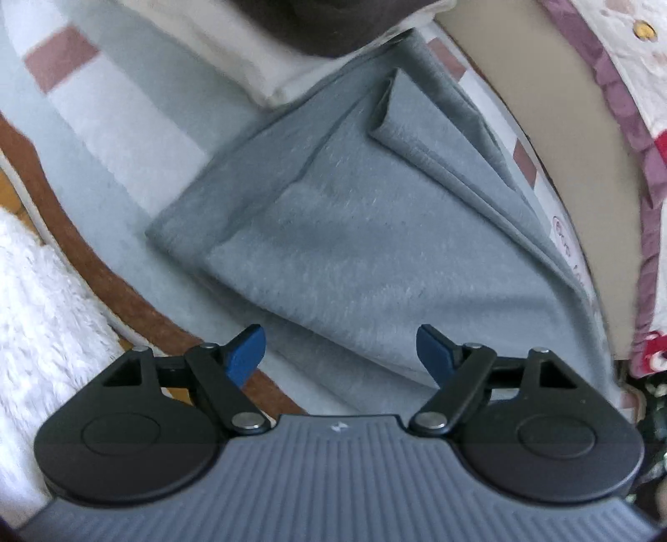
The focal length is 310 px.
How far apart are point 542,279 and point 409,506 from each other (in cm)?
35.6

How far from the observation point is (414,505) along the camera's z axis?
4.0cm

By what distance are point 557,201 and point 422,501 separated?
0.522 m

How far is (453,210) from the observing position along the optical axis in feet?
0.807

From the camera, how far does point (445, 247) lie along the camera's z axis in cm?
23.3

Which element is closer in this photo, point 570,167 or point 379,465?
point 379,465

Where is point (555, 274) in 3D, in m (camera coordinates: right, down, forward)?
(0.276, 0.008, 0.326)

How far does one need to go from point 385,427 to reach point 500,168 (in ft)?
1.079

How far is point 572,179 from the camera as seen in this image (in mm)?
404

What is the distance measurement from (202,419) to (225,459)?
0.014 m

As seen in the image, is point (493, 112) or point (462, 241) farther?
point (493, 112)

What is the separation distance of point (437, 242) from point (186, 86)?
217 millimetres

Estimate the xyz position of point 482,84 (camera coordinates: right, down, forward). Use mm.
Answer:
(210, -265, 358)

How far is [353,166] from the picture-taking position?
0.203 metres

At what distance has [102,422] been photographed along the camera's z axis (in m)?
0.051

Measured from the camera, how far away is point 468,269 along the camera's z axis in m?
0.240

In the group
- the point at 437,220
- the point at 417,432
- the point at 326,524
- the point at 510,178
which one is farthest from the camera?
the point at 510,178

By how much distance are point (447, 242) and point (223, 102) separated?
19.7 cm

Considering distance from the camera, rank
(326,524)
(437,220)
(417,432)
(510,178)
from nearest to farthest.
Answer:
(326,524), (417,432), (437,220), (510,178)

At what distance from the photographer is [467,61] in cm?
35.9

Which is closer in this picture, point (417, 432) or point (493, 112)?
point (417, 432)

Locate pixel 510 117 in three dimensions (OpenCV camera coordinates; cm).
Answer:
(26.3, -22.9, 38.0)

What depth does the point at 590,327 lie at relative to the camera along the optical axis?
1.249ft
